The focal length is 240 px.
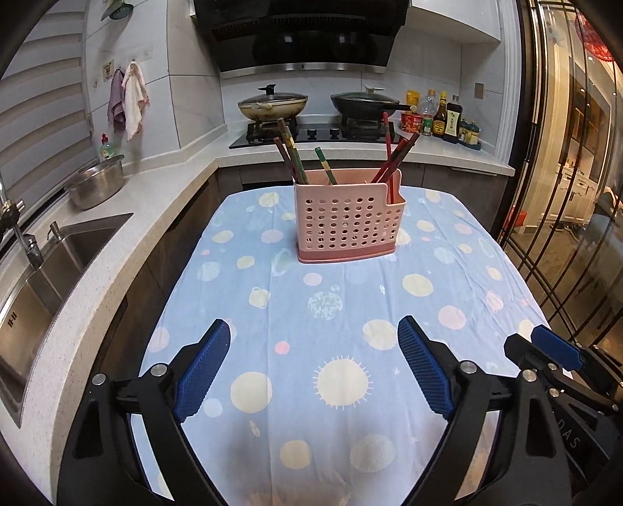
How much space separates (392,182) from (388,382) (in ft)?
1.039

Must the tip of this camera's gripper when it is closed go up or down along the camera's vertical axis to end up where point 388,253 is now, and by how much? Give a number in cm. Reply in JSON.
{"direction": "up", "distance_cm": 3.4}

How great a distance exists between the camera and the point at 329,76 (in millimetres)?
1045

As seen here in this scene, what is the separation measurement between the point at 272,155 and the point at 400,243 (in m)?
0.554

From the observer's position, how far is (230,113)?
115.7cm

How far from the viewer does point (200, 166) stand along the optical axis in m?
0.702

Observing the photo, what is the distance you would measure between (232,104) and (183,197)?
907mm

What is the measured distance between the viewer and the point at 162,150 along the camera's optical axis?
2.385 ft

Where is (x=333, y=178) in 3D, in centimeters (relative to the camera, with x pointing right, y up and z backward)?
(2.9, 10.1, -31.5)

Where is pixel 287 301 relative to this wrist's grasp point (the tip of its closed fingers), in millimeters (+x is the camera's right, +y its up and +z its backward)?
(-37, -38, -216)

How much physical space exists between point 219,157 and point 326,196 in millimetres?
611

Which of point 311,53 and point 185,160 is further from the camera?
point 311,53

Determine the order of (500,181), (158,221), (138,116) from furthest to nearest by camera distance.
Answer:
(500,181), (138,116), (158,221)

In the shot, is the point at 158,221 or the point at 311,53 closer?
the point at 158,221

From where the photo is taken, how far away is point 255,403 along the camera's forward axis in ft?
0.752

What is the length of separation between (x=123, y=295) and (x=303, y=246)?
1.101 ft

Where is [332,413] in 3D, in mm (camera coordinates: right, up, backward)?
(23, -178, -221)

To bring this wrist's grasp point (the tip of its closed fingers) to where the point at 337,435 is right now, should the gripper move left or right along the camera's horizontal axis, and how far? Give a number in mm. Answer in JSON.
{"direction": "right", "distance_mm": 27}

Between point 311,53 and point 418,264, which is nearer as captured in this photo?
point 418,264

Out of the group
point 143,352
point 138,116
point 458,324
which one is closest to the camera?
point 458,324

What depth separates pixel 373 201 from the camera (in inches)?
13.83

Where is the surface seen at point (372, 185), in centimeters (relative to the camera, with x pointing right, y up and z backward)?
(8.8, 9.7, -33.0)

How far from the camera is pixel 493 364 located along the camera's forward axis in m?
0.239

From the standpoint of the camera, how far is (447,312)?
1.051 ft

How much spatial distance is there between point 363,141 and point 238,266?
0.727 m

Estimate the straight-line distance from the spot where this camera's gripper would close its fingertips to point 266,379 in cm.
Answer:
17.8

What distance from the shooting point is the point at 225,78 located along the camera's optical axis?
100.9cm
